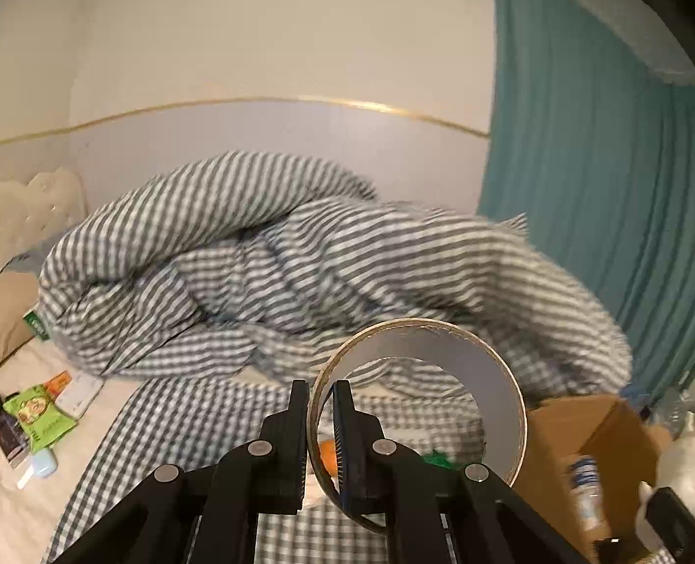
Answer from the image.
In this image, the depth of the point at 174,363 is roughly 17.9 inches.
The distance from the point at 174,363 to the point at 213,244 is 8.6 inches.
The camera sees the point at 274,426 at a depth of 3.3 inches.
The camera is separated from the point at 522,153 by 49.0 inches.
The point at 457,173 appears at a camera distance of 48.9 inches.
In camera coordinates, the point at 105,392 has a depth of 15.8 inches.
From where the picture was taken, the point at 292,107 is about 42.7 inches away.
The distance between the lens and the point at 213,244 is 18.5 inches.
